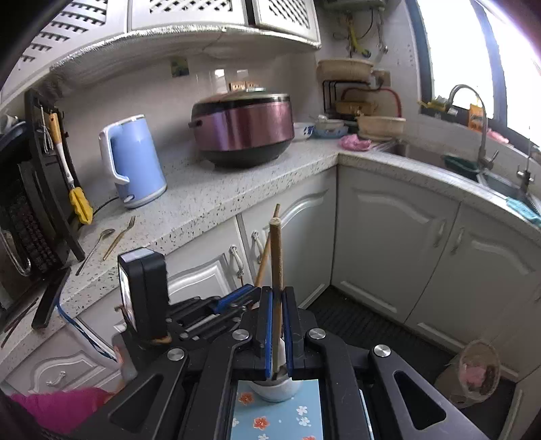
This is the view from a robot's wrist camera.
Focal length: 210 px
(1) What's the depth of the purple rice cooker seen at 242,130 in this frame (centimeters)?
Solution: around 48.0 centimeters
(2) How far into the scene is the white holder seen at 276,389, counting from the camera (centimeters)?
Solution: around 26.3 centimeters
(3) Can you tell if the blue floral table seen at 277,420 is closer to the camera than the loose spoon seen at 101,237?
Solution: yes
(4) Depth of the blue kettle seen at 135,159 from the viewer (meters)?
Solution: around 0.420 meters
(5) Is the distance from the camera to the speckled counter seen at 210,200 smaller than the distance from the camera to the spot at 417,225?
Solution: yes
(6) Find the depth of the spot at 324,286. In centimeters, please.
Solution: around 106.1 centimeters
